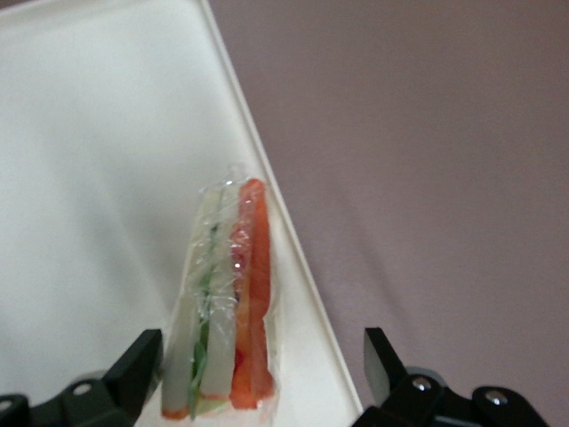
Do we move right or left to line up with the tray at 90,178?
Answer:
Left.
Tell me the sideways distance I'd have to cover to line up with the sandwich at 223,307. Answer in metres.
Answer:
0.022m left.
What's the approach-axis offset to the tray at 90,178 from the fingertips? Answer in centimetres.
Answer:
Approximately 9.7cm.
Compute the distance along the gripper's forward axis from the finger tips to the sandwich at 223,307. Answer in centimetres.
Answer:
Approximately 1.1cm.
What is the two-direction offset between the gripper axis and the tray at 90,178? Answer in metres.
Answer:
0.132m left, then 0.067m up.
